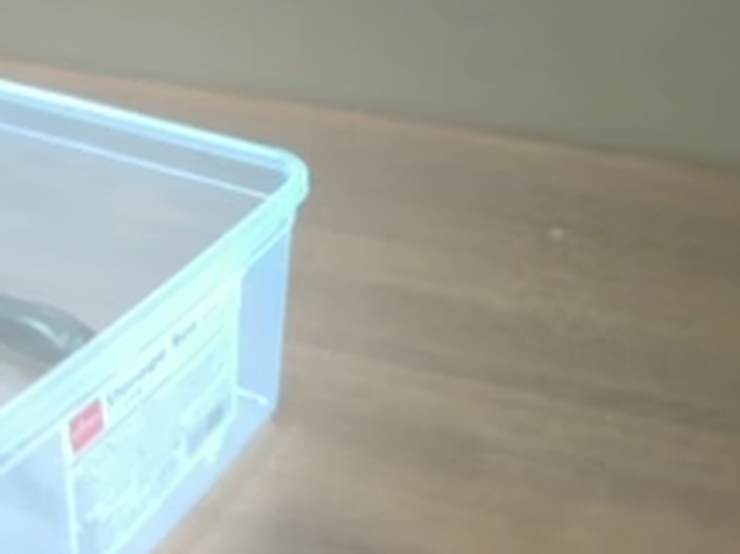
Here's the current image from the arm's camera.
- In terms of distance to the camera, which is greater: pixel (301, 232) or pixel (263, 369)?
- pixel (301, 232)
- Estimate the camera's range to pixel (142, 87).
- 686 mm
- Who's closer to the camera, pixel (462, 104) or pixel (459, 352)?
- pixel (459, 352)
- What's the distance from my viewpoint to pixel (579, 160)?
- 618 mm
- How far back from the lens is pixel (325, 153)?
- 614 mm
